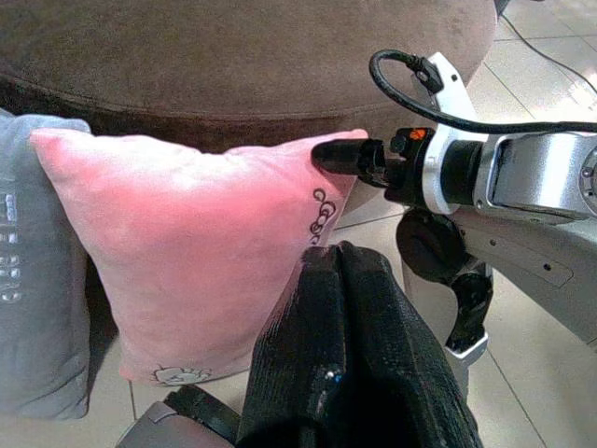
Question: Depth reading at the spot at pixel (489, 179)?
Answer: 23.7 cm

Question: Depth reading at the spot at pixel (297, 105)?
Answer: 35.5 cm

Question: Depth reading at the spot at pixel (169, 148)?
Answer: 29.9 cm

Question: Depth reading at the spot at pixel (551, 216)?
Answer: 23.1 cm

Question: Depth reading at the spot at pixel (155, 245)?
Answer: 30.2 cm

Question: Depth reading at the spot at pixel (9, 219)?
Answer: 30.1 cm

